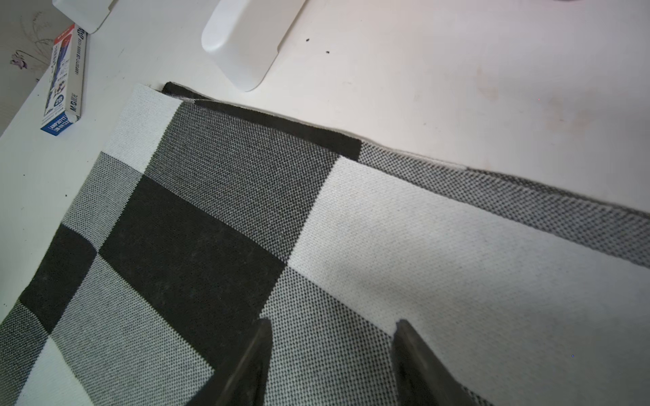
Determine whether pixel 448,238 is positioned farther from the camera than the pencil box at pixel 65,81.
Nope.
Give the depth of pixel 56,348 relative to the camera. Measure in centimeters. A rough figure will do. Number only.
19
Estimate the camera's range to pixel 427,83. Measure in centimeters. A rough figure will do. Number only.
15
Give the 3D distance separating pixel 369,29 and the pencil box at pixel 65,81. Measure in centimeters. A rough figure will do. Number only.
40
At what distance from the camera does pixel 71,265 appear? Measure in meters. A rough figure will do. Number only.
0.21
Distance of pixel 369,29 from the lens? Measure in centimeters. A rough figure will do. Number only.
18
